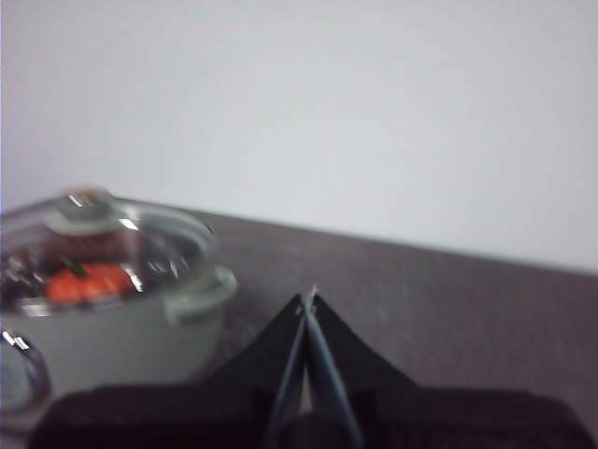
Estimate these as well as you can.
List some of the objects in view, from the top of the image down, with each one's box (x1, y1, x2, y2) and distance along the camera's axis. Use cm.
gray pot: [0, 190, 237, 431]; 41.3 cm
red tomato: [46, 263, 133, 303]; 42.0 cm

